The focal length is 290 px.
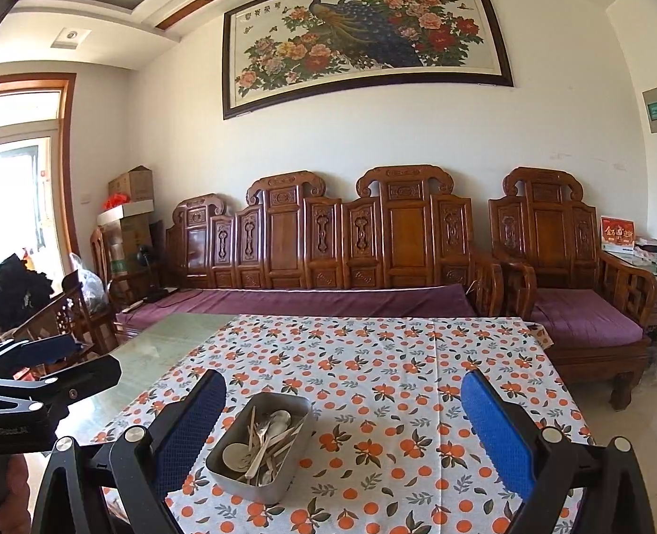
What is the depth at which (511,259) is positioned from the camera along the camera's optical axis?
40.25 inches

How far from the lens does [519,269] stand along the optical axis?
0.88 m

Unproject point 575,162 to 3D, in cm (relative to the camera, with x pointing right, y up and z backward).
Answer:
(139.7, 65.2, -113.9)

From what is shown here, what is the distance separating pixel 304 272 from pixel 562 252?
4.841 feet

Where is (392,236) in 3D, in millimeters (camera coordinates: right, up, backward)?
(335, 162, -1505)

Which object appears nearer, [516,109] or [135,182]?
[516,109]

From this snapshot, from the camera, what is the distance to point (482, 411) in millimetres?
88

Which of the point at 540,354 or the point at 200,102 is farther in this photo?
the point at 200,102

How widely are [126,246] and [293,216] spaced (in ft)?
4.22

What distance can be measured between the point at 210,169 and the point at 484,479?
213.7cm

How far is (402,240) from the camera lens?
1489 millimetres

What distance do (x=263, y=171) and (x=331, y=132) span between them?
19.44 inches

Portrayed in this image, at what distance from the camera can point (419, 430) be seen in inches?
16.94

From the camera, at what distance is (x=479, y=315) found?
109.9 cm

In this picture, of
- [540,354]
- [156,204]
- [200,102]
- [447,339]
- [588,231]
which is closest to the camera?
[540,354]

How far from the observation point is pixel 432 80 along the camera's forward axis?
1297mm

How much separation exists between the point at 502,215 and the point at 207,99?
2.06m

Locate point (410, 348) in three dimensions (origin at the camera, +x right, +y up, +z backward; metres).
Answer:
(0.210, -0.208, -0.704)

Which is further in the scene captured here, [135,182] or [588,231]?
[135,182]

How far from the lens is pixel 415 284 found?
4.814ft

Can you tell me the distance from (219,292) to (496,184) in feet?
5.75

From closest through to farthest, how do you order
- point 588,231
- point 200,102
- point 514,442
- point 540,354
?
point 514,442 → point 540,354 → point 588,231 → point 200,102

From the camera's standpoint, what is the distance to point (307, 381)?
0.62m
